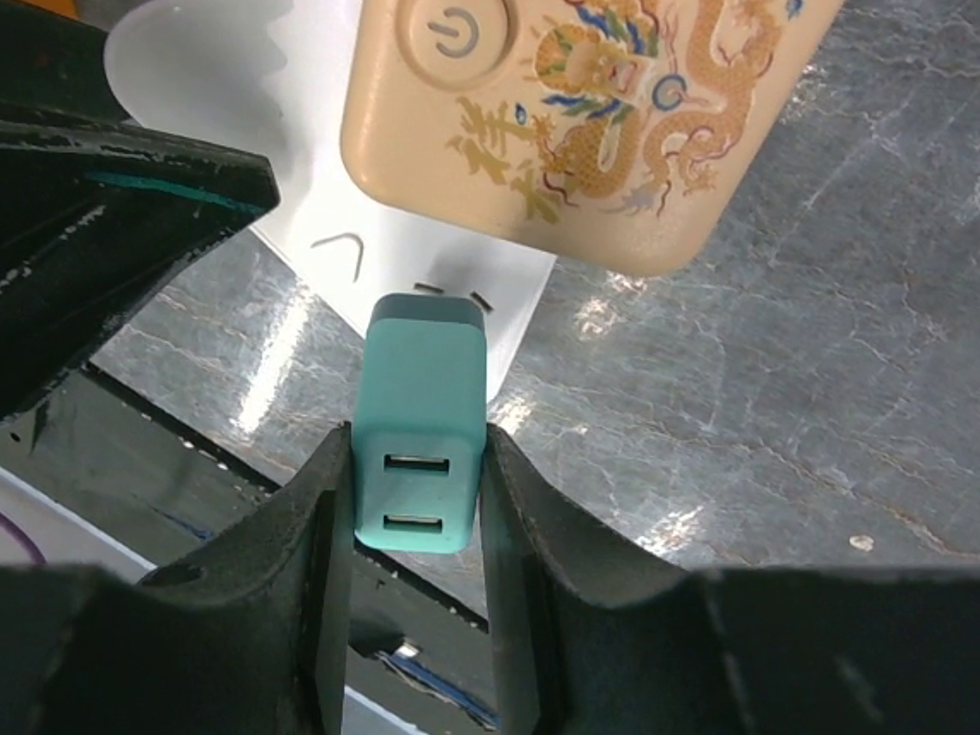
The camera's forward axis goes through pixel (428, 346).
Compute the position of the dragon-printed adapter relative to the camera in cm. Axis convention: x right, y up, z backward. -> (2.2, 3.3, -8.5)
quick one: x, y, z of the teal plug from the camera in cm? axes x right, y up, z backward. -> (-0.2, -1.5, -12.6)
